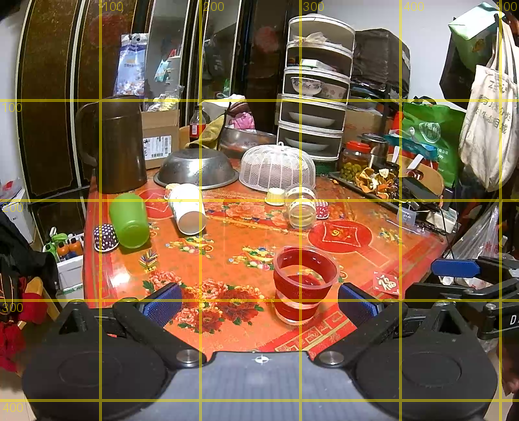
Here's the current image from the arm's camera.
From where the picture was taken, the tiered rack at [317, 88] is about 64.3 centimetres away.
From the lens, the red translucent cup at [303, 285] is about 23.1 centimetres away.
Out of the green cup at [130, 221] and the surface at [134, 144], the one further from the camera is the surface at [134, 144].
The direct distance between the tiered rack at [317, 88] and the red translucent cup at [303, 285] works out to 65.9 centimetres.
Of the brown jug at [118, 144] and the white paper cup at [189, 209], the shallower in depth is the white paper cup.
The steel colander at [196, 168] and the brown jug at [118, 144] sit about 22.0 centimetres from each other.
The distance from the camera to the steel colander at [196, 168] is 60.2 centimetres.
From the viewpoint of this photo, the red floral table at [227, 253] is 38.4 centimetres away.
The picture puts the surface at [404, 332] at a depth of 8.3 centimetres.
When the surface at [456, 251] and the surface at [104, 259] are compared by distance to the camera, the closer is the surface at [104, 259].
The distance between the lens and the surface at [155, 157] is 71.0 centimetres.
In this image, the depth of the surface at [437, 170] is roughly 83.7 centimetres.
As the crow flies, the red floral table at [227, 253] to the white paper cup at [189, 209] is 9.7 centimetres.
